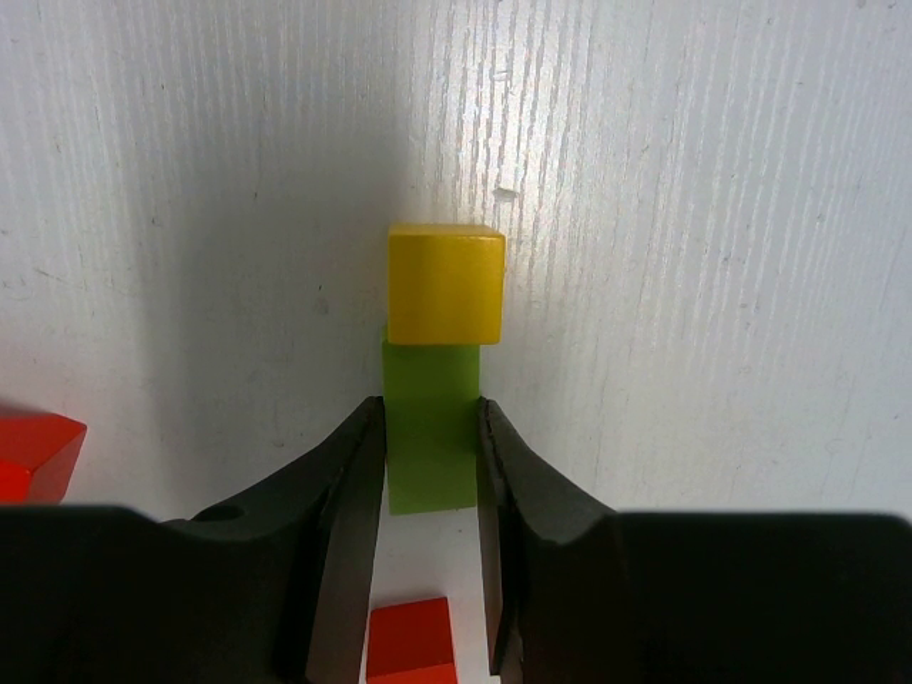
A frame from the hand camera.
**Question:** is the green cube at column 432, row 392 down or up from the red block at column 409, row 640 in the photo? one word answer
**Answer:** Up

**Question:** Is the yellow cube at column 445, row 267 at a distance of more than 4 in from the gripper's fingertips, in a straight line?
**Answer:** No

